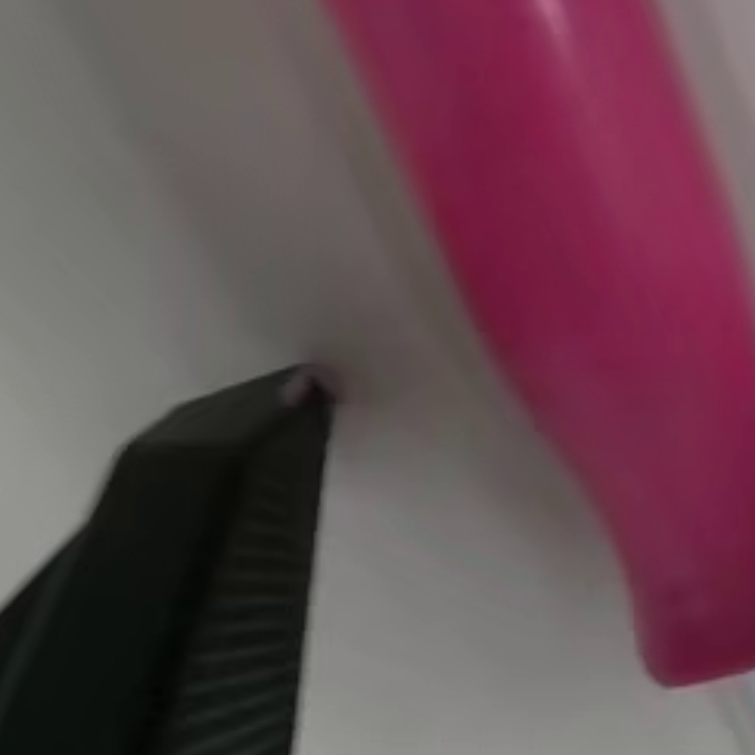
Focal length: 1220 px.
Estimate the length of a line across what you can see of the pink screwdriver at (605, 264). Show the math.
Physical span ≈ 1.9 cm
Edges: (479, 323), (724, 209)
Span in pixels = √((724 − 479)² + (323 − 209)²) = 270 px
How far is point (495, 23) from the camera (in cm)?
7.5
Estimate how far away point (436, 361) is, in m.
0.097
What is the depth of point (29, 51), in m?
0.086
